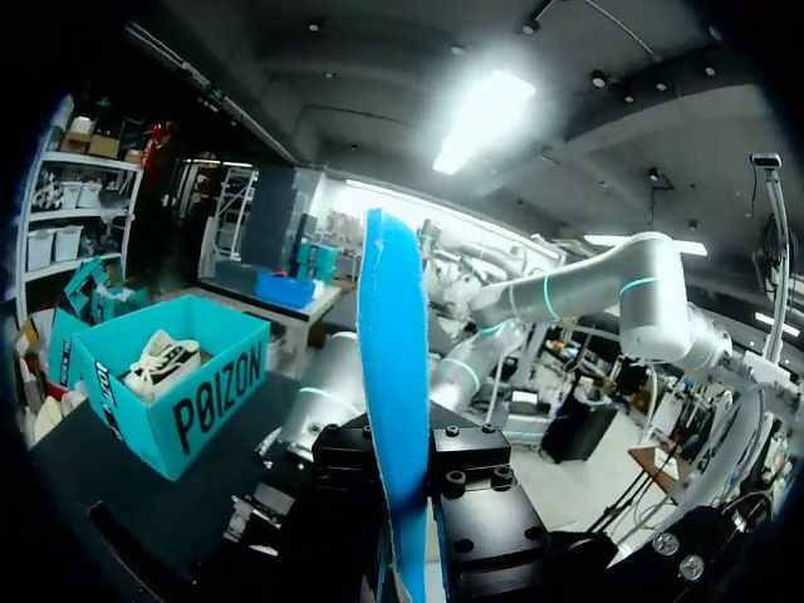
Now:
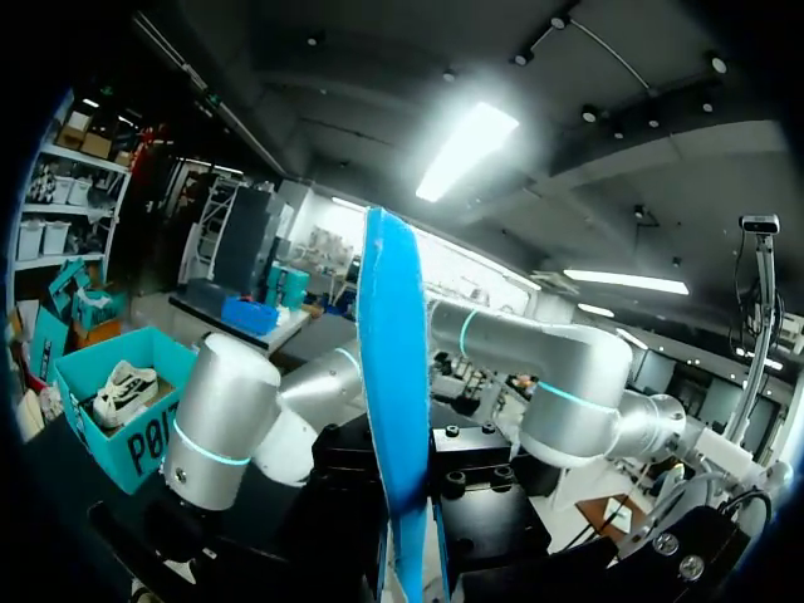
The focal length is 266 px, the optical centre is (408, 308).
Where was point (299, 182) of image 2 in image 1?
[311, 168]
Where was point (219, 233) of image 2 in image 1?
[236, 223]
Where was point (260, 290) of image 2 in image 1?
[291, 268]
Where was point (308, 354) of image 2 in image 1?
[350, 324]
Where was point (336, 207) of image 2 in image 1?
[350, 189]
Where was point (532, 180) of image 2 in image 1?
[547, 147]
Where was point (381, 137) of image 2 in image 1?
[392, 116]
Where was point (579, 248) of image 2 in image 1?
[597, 213]
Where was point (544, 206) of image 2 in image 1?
[560, 173]
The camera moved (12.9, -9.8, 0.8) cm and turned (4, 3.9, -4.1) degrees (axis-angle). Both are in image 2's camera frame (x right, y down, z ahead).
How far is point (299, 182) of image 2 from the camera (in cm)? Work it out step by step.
In image 1: (311, 168)
Lens distortion: too large to triangulate
Depth: about 446.1 cm
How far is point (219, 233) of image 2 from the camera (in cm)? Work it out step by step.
In image 1: (236, 223)
Lens distortion: too large to triangulate
Depth: about 310.8 cm
